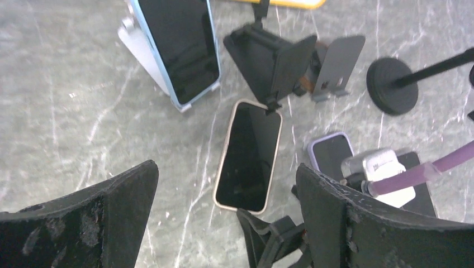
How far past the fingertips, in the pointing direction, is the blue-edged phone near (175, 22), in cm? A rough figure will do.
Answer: about 15 centimeters
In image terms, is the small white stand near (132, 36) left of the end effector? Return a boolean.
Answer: true
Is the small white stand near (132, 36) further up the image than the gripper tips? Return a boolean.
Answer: true
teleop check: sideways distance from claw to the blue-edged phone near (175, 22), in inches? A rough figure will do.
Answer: left: 2 inches
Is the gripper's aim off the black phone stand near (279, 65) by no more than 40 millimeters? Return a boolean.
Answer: false
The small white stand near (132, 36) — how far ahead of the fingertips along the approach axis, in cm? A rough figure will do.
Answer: about 22 centimeters
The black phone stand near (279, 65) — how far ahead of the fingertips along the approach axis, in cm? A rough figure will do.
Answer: about 17 centimeters
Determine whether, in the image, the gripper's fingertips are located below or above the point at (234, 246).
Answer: above
